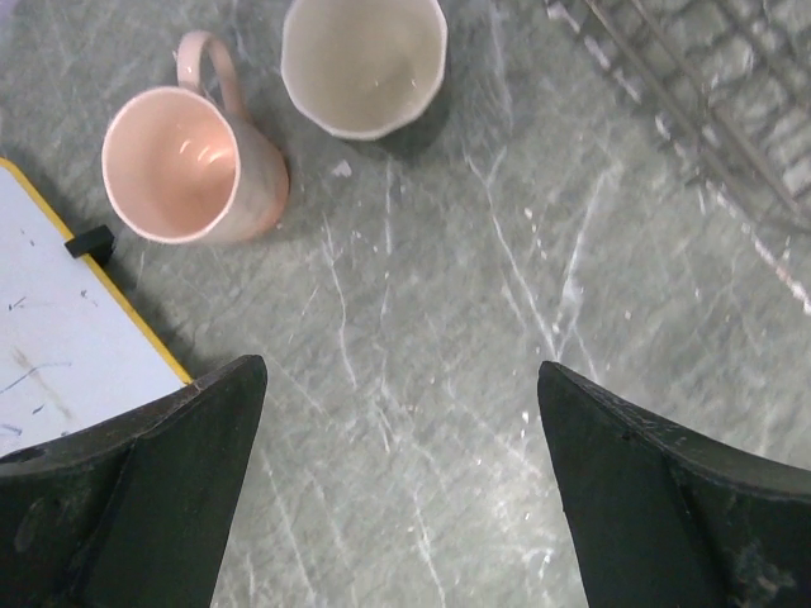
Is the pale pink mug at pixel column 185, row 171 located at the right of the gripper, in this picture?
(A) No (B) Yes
(A)

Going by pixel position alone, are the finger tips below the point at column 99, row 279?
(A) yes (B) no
(A)

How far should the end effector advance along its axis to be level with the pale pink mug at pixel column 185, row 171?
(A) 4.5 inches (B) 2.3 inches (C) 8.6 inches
(C)

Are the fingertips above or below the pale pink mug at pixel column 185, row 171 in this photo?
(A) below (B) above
(A)

